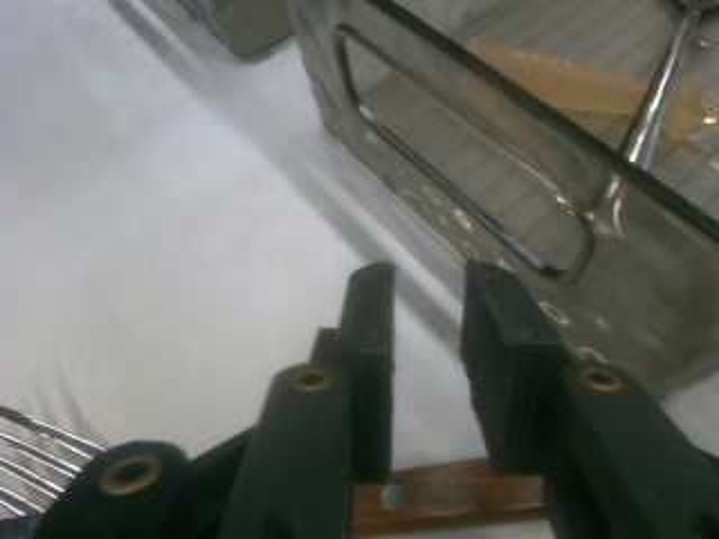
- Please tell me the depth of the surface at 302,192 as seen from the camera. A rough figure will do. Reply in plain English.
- Somewhere near 177 mm.
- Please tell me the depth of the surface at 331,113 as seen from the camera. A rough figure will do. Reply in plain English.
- Somewhere near 170 mm.
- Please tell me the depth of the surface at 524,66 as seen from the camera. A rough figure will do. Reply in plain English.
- Somewhere near 166 mm.
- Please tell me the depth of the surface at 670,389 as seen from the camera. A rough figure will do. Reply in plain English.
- Somewhere near 108 mm.
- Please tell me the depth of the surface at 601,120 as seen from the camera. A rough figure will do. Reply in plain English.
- Somewhere near 165 mm.
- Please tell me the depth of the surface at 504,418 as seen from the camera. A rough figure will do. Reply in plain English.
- Somewhere near 74 mm.
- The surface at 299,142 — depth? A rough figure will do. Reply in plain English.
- Approximately 189 mm.
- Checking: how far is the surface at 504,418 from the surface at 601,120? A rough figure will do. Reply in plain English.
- Straight line: 133 mm.
